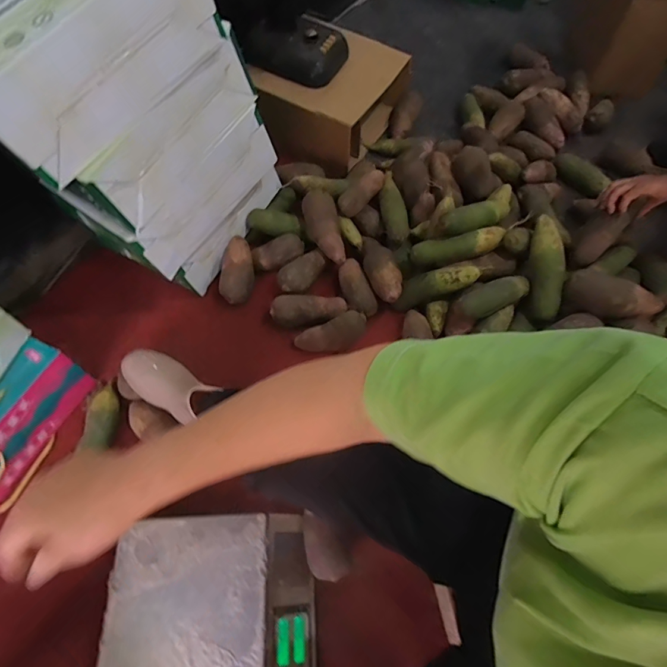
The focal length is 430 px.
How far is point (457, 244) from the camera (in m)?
0.875
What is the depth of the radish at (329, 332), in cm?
90.0
